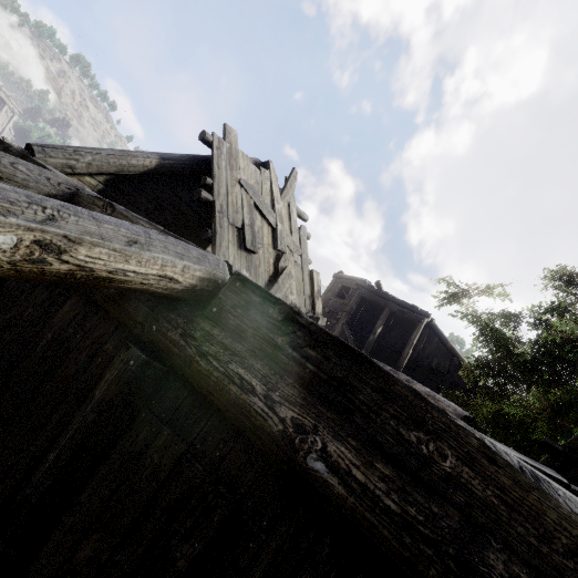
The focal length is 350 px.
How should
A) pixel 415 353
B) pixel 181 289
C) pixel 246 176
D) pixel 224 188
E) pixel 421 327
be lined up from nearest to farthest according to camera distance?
pixel 181 289 → pixel 224 188 → pixel 246 176 → pixel 421 327 → pixel 415 353

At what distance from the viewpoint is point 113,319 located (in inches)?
113

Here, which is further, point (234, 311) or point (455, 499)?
point (234, 311)

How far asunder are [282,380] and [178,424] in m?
0.81

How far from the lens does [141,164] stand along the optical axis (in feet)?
21.6

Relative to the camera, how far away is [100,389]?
258 cm

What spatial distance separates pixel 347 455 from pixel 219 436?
848mm

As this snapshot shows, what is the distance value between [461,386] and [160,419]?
2354 centimetres

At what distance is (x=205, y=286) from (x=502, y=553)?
2.23 m

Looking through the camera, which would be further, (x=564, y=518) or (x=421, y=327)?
(x=421, y=327)

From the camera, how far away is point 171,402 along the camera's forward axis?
246 centimetres

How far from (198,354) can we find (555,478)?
2742 mm

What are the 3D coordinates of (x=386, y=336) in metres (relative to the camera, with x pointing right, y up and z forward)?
(6.86, -3.32, 24.91)

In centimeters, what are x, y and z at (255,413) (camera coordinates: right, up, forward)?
(-20, -75, 213)

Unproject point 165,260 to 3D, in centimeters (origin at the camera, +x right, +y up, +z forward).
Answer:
(-78, 18, 222)

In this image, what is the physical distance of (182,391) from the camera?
8.07 ft

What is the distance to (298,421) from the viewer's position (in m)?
2.05

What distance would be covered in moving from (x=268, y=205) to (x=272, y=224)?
0.45m

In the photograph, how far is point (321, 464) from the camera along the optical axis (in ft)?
6.34

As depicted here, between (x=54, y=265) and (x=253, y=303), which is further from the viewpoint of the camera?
(x=253, y=303)

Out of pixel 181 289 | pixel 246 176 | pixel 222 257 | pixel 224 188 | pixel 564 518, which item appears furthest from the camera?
pixel 246 176

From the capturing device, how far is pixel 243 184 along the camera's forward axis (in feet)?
24.9

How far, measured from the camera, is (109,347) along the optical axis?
2.78 m
